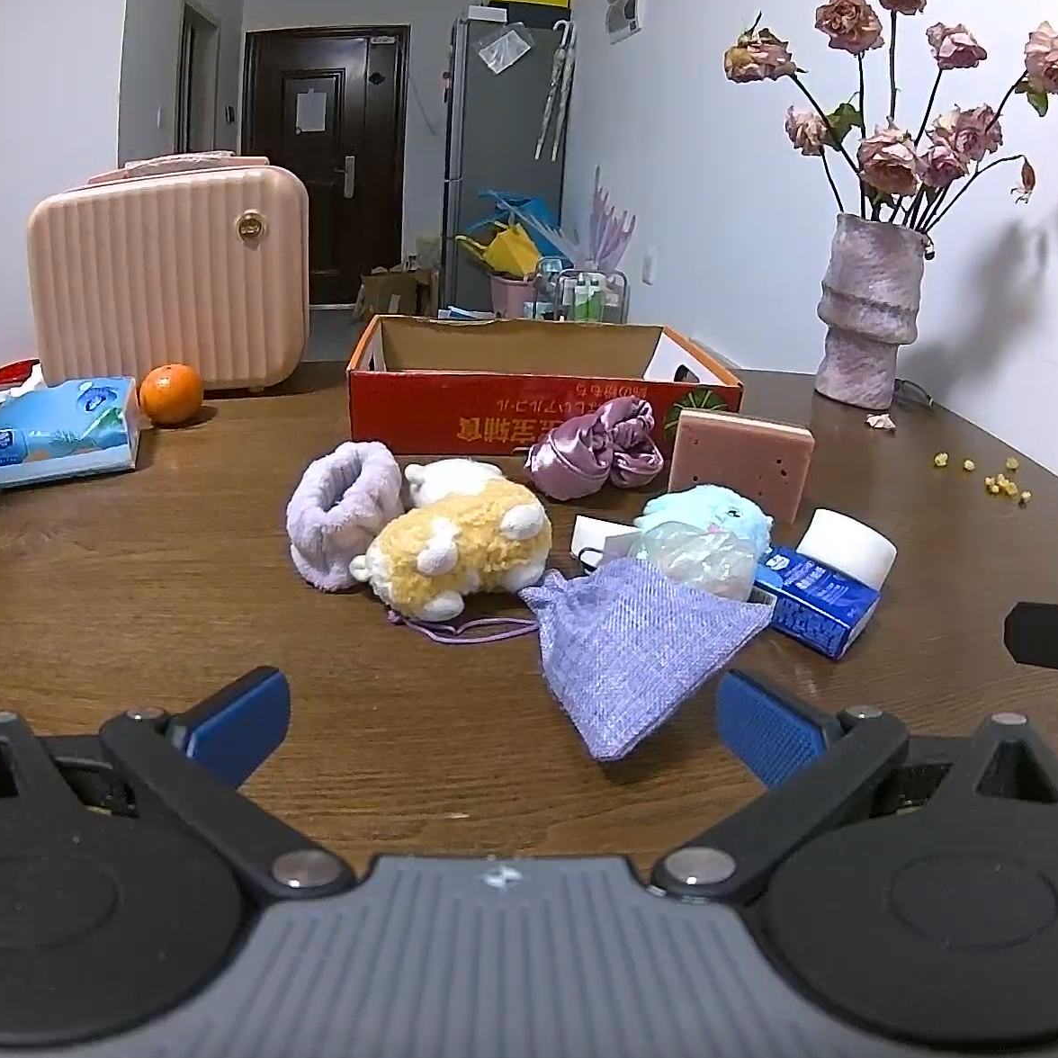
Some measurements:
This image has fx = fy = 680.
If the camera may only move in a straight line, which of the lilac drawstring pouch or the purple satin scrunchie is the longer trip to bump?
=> the purple satin scrunchie
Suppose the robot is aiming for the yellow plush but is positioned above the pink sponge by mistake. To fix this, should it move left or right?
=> left
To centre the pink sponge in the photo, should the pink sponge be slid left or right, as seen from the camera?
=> left
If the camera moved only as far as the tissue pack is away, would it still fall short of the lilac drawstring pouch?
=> no
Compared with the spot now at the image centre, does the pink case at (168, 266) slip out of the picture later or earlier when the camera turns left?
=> later
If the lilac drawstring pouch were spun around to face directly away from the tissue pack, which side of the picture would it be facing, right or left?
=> right
